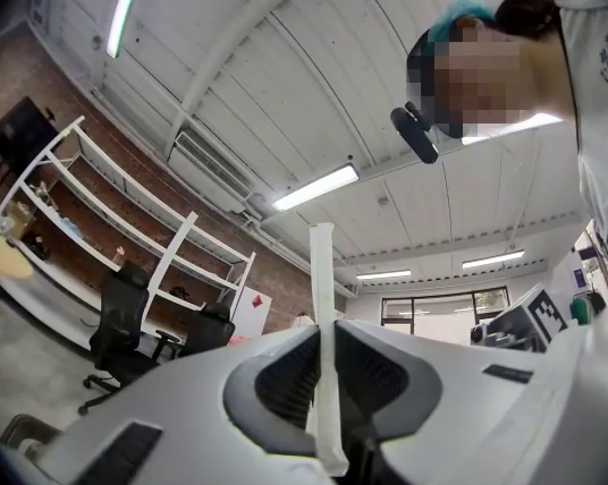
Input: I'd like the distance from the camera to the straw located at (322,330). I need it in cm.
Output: Around 10.3 centimeters.
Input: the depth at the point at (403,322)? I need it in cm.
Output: I'd estimate 358.3 centimeters.
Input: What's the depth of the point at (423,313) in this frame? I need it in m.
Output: Its depth is about 3.470 meters.
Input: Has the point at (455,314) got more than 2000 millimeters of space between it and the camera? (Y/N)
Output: Y
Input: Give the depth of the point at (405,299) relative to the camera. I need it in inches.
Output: It's 148.2 inches away.
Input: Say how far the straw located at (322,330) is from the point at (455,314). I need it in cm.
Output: Around 486.1 centimeters.
